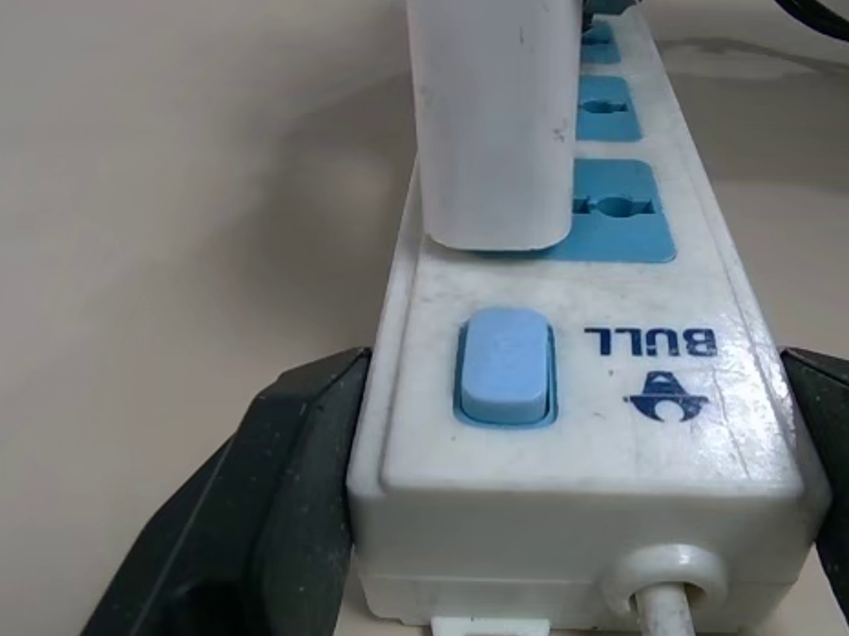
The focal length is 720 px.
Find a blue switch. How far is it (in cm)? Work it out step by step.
Pixel: (506, 390)
Edge pixels: (459, 367), (552, 367)
Size in pixels = 552 - 459 = 93 px
True size ≈ 1.2 cm
Distance from the camera = focal length · true size / size in pixels = 720 · 1.2 / 93 = 9.3 cm
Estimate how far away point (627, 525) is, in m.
0.088
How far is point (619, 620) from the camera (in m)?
0.101
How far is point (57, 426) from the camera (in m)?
0.120
